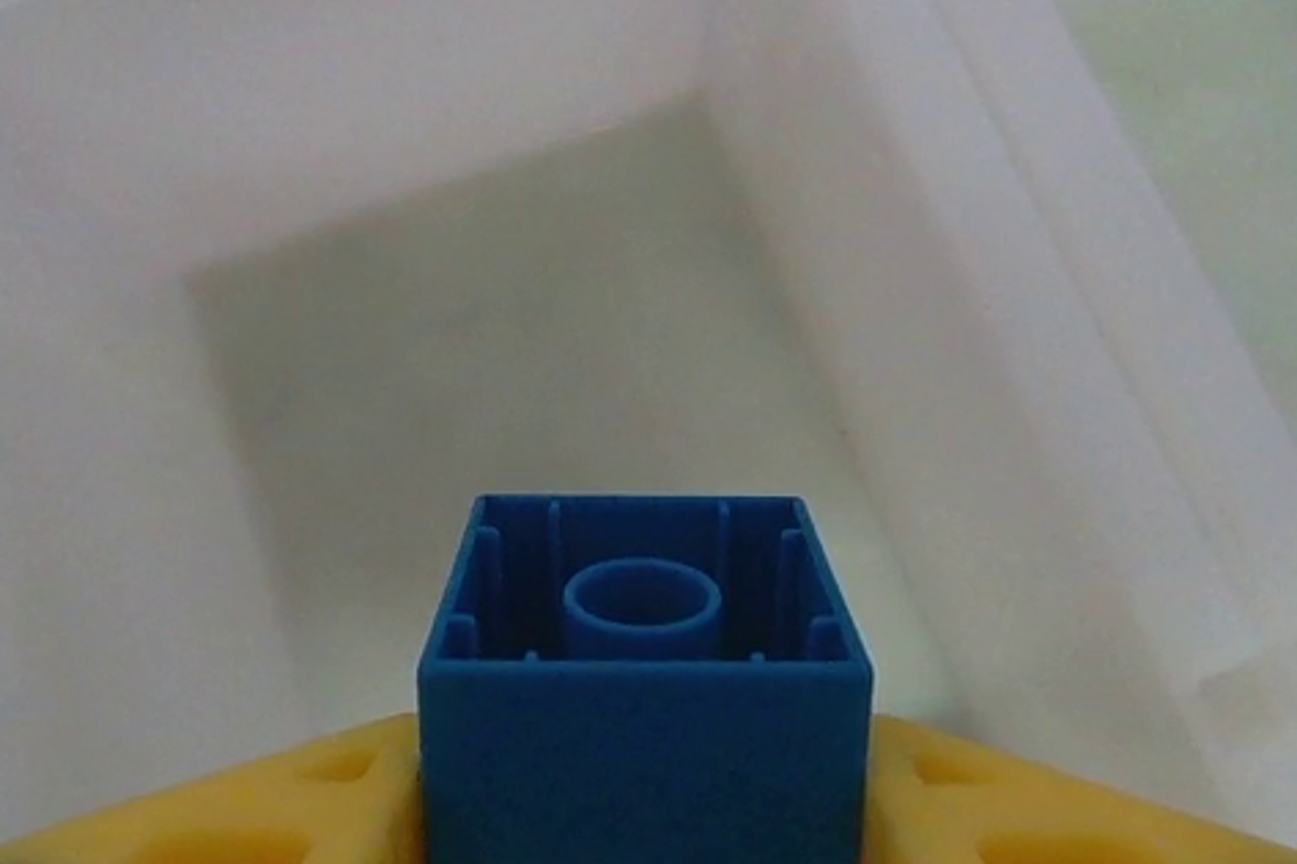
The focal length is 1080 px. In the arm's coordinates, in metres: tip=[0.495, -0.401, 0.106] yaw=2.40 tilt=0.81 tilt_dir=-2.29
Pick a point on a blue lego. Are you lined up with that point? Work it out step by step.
Blue lego: pixel (645, 709)
Where the gripper would land if lowered vertically: (640, 700)
Error right in the picture ≈ 0.001 m
Error up in the picture ≈ -0.001 m
Picture right, in the arm's axes = (cos(yaw), sin(yaw)) = (cos(2.40), sin(2.40)) = (-0.737, 0.675)
Picture up, in the arm's axes = (-sin(yaw), cos(yaw)) = (-0.675, -0.737)
Move = error right × picture right + error up × picture up = 0.001 × (-0.737, 0.675) + (-0.001) × (-0.675, -0.737) = (0.000, 0.001) m
New position = tip + move = (0.495, -0.401) + (0.000, 0.001) = (0.495, -0.400) m
Length of the move = √(0.000² + 0.001²) = 0.001 m
Lined up (within 0.02 m)? 0.001 < 0.02, so yes
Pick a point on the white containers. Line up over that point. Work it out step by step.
White containers: pixel (300, 37)
Where the gripper would land if lowered vertically: (640, 700)
Error right in the picture ≈ -0.047 m
Error up in the picture ≈ 0.082 m
Picture right, in the arm's axes = (cos(yaw), sin(yaw)) = (cos(2.40), sin(2.40)) = (-0.737, 0.675)
Picture up, in the arm's axes = (-sin(yaw), cos(yaw)) = (-0.675, -0.737)
Move = error right × picture right + error up × picture up = -0.047 × (-0.737, 0.675) + 0.082 × (-0.675, -0.737) = (-0.021, -0.092) m
New position = tip + move = (0.495, -0.401) + (-0.021, -0.092) = (0.474, -0.493) m
Length of the move = √((-0.021)² + (-0.092)²) = 0.094 m
Lined up already (within 0.02 m)? 0.094 ≥ 0.02, so no
